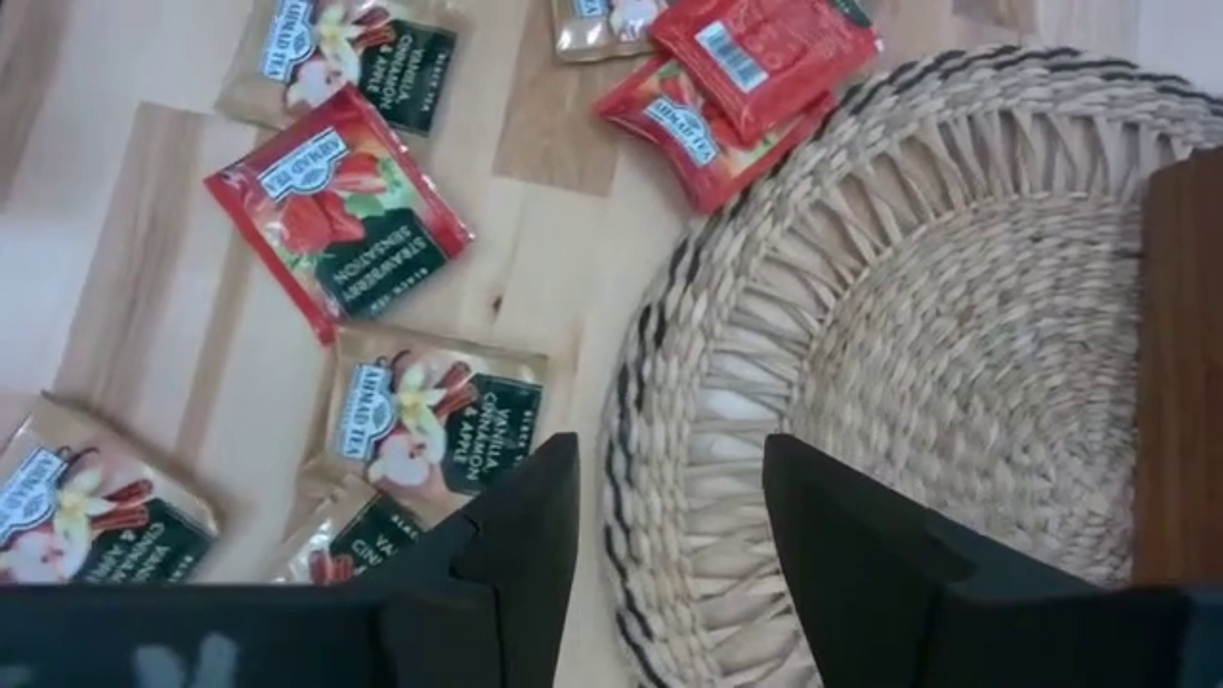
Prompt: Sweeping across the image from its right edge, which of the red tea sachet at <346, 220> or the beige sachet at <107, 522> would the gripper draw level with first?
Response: the red tea sachet

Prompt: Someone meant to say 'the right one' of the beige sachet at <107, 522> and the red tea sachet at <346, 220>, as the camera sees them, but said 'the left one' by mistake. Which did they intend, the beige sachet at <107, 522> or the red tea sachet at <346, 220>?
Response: the red tea sachet

